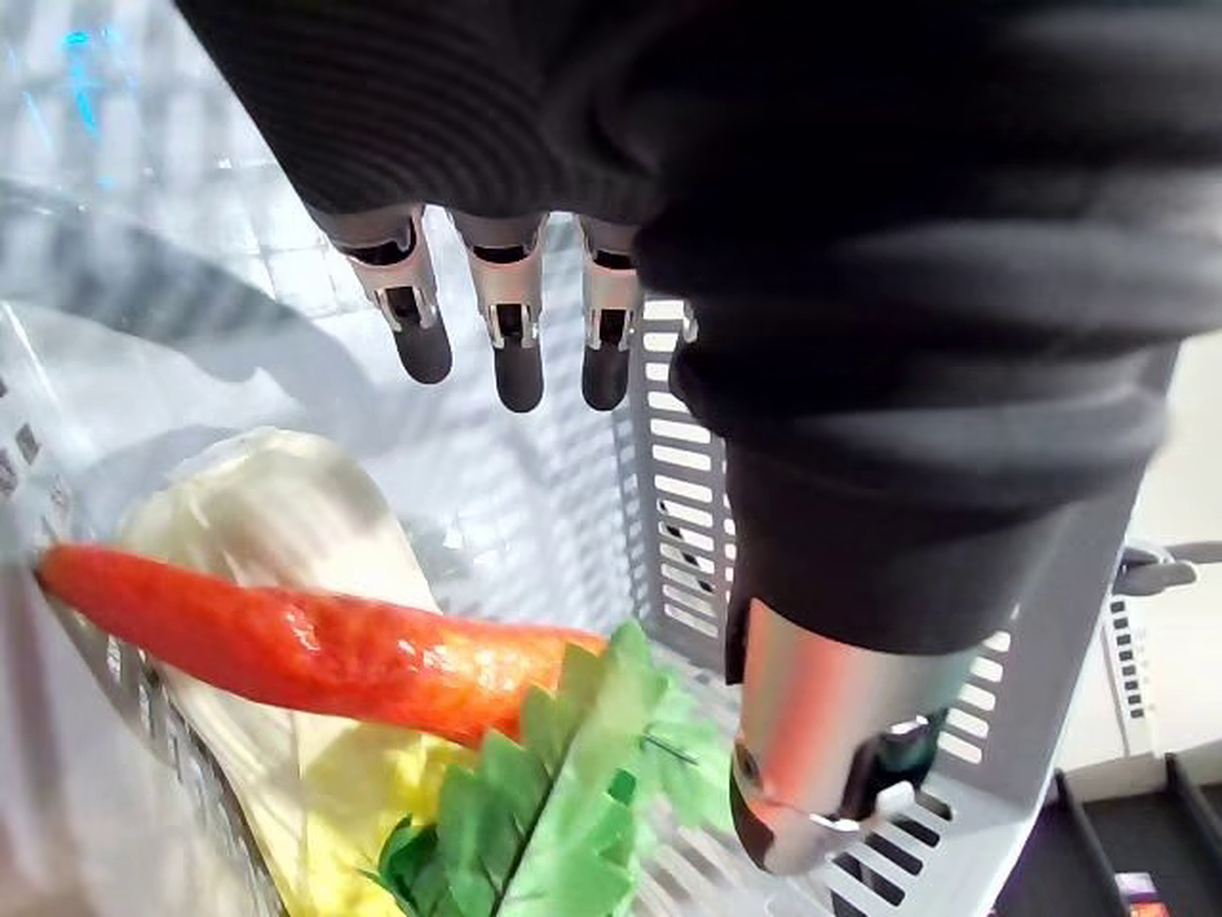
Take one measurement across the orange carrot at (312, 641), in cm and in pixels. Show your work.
True span ≈ 2.9 cm
Opposite edges: (300, 710), (321, 592)
Span in pixels = sqrt((321 - 300)^2 + (710 - 592)^2) = 120 px
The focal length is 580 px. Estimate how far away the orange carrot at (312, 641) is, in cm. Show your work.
Distance = focal length * true span / span in pixels = 580 * 2.9 / 120 = 14.0 cm
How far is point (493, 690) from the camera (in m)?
0.163
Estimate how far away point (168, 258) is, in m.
0.189
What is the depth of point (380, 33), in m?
0.058
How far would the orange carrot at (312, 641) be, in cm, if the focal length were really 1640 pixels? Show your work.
Distance = focal length * true span / span in pixels = 1640 * 2.9 / 120 = 39.6 cm
